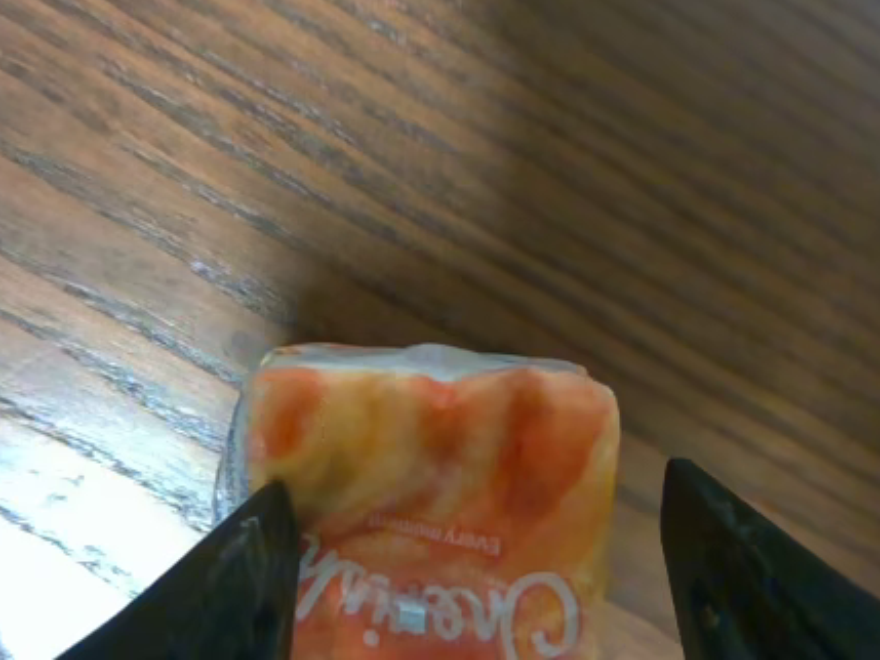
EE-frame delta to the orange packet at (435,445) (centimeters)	0.2 left, 1.4 up, 0.1 forward
